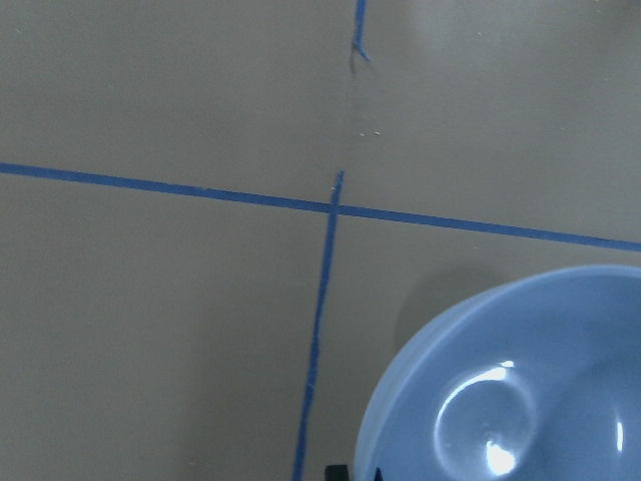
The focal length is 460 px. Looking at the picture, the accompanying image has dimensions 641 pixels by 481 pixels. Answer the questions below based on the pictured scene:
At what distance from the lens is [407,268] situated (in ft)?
1.586

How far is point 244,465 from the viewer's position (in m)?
0.461

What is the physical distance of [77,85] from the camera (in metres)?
0.454

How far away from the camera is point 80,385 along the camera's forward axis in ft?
1.465

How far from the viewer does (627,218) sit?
51.0 centimetres

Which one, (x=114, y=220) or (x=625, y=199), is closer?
(x=114, y=220)

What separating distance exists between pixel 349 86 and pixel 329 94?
23mm

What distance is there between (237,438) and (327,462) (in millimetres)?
93

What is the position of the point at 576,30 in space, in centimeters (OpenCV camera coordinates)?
(28.2, -23.4, 51.1)

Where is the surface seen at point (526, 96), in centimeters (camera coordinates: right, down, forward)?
(22.3, -15.8, 50.3)

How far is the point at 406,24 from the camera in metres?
0.490

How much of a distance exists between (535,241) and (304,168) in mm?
258

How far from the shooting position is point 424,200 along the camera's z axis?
48.8 cm

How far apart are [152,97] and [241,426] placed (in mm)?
338

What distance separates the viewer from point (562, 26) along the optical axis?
1.669 ft

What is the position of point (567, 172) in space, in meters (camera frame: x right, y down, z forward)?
(0.269, -0.076, 0.505)

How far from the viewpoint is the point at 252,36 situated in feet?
1.552

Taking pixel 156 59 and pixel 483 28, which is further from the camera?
pixel 483 28

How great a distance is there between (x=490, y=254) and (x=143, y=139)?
37.4cm

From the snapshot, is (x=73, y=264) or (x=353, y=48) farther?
(x=353, y=48)

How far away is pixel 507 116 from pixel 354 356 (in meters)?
0.303
